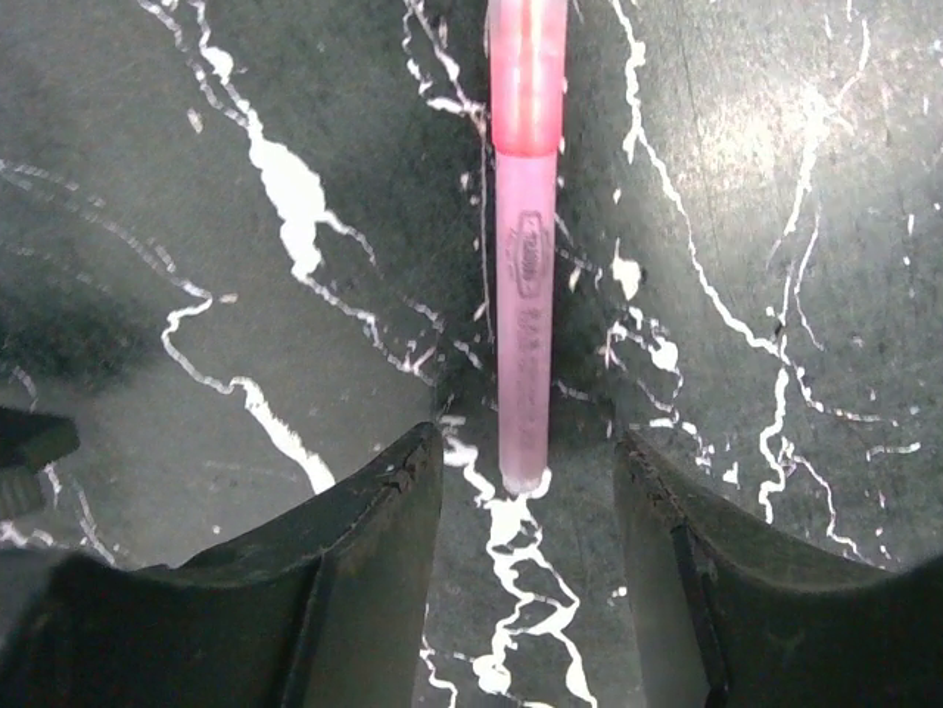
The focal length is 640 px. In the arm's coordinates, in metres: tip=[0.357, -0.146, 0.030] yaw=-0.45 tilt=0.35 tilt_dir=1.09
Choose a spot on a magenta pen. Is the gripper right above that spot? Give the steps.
Magenta pen: pixel (535, 117)
Where the gripper would land: (524, 436)
Offset right in the picture ≈ 0.003 m
Offset up in the picture ≈ 0.072 m
Picture right, in the arm's axes = (cos(yaw), sin(yaw)) = (cos(-0.45), sin(-0.45)) = (0.900, -0.435)
Picture up, in the arm's axes = (-sin(yaw), cos(yaw)) = (0.435, 0.900)
Move = offset right × picture right + offset up × picture up = 0.003 × (0.900, -0.435) + 0.072 × (0.435, 0.900) = (0.034, 0.063) m
Target = tip + move = (0.357, -0.146) + (0.034, 0.063) = (0.391, -0.083) m
Distance to move = √(0.034² + 0.063²) = 0.072 m
Lined up (within 0.02 m)? 0.072 ≥ 0.02, so no
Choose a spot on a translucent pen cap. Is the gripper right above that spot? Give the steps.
Translucent pen cap: pixel (535, 62)
Where the gripper would land: (524, 436)
Offset right in the picture ≈ 0.002 m
Offset up in the picture ≈ 0.080 m
Picture right, in the arm's axes = (cos(yaw), sin(yaw)) = (cos(-0.45), sin(-0.45)) = (0.900, -0.435)
Picture up, in the arm's axes = (-sin(yaw), cos(yaw)) = (0.435, 0.900)
Move = offset right × picture right + offset up × picture up = 0.002 × (0.900, -0.435) + 0.080 × (0.435, 0.900) = (0.037, 0.071) m
Target = tip + move = (0.357, -0.146) + (0.037, 0.071) = (0.394, -0.075) m
Distance to move = √(0.037² + 0.071²) = 0.080 m
Lined up (within 0.02 m)? 0.080 ≥ 0.02, so no
